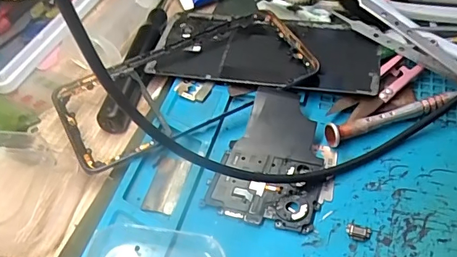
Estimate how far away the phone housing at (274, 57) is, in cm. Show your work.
Edge pixels: (159, 42), (379, 64)
Physical span ≈ 15.3 cm
Apparent span = √((379 - 159)² + (64 - 42)²) = 221 px
Focal length ≈ 440 px
Depth = focal length · physical span / apparent span = 440 · 15.3 / 221 = 30.5 cm
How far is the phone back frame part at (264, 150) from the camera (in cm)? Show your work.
Edge pixels: (290, 92), (256, 225)
Physical span ≈ 7.9 cm
Apparent span = √((290 - 256)² + (225 - 92)²) = 137 px
Depth = focal length · physical span / apparent span = 440 · 7.9 / 137 = 25.4 cm
